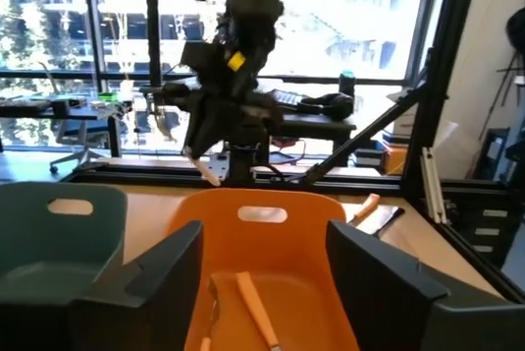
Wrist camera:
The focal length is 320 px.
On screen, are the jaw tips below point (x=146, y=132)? yes
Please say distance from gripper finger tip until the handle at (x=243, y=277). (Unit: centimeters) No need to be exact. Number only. 31
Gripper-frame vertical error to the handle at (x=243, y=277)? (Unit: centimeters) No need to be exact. down 20
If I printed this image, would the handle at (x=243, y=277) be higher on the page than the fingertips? no
